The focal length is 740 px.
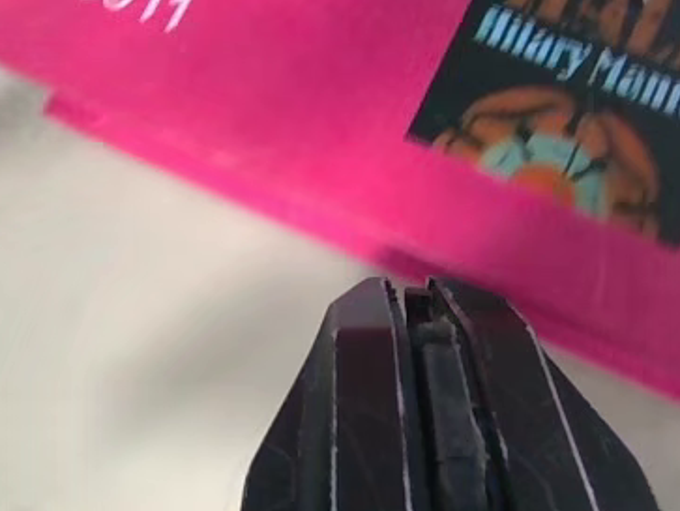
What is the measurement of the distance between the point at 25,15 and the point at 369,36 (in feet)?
0.17

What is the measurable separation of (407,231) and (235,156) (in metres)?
0.03

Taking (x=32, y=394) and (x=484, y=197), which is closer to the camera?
(x=484, y=197)

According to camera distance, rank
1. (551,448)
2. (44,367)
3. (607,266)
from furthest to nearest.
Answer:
(44,367), (607,266), (551,448)

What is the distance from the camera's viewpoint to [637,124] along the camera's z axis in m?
0.09

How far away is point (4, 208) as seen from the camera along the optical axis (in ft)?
0.43

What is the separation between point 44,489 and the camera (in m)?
0.12

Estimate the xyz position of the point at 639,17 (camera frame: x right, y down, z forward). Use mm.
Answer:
(38, -31, 94)

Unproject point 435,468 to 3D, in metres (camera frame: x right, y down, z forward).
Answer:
(0.008, 0.018, 0.062)

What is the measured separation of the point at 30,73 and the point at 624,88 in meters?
0.08

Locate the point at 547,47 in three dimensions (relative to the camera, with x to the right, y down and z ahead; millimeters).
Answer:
(27, -27, 94)

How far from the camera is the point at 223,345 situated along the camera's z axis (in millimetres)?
121

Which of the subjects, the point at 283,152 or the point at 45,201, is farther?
the point at 45,201

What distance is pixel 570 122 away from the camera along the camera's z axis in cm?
9.3

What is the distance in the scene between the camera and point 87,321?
0.12m

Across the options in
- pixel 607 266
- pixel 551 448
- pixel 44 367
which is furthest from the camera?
pixel 44 367

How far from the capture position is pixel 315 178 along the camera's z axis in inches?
3.85

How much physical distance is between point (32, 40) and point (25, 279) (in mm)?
44

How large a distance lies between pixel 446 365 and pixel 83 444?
0.08 m

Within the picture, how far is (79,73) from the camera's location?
0.10 meters

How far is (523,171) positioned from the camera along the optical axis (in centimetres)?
9.2

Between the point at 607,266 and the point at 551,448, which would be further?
the point at 607,266
